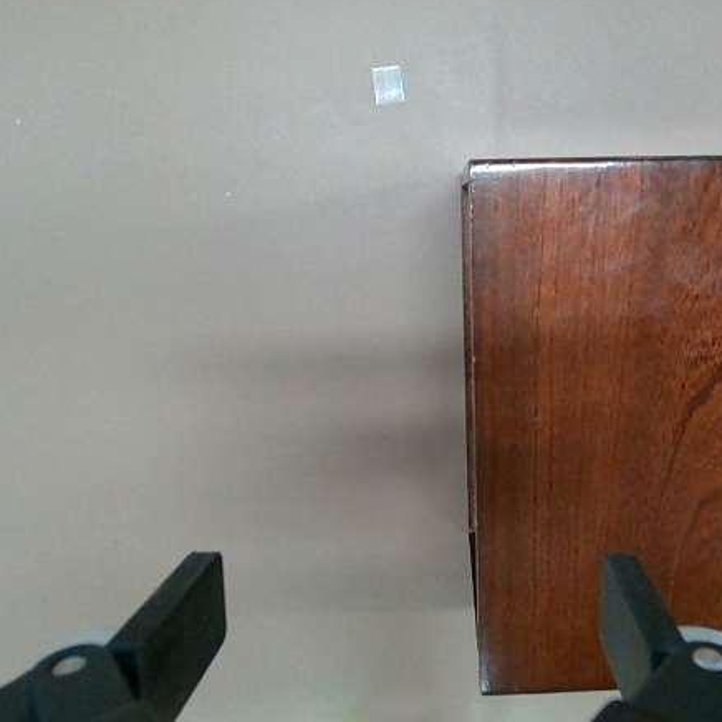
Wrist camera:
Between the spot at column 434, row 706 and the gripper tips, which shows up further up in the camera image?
the gripper tips
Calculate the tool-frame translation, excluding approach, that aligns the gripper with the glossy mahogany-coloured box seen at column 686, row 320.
0.146 m to the right, 0.050 m up
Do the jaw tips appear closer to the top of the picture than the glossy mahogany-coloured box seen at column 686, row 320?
no
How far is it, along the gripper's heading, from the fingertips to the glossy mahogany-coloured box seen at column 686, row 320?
approx. 0.215 m
